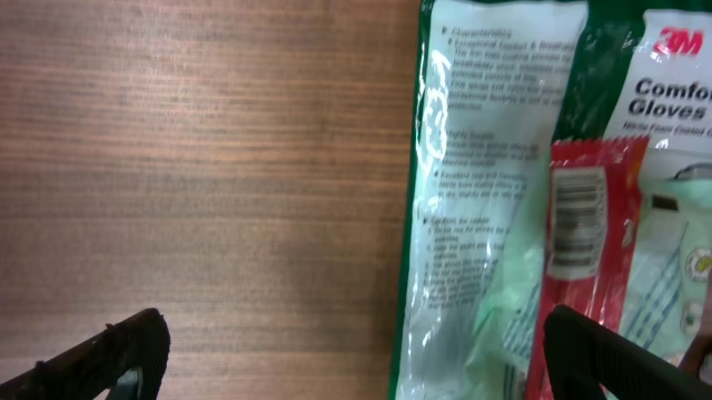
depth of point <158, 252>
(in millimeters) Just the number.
152
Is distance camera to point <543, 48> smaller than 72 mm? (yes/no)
No
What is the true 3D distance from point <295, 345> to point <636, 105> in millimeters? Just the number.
168
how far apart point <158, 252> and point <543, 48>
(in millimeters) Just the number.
168
